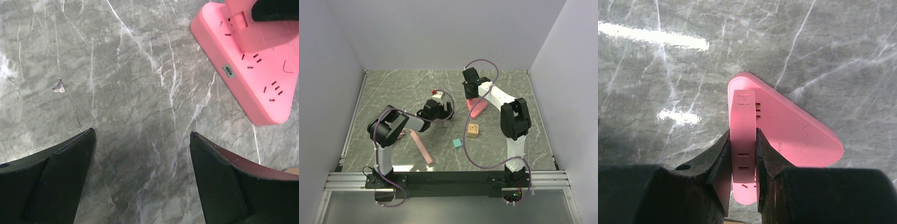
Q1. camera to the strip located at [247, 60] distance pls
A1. 193 mm

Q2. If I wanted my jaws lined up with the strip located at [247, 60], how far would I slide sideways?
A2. 110 mm to the right

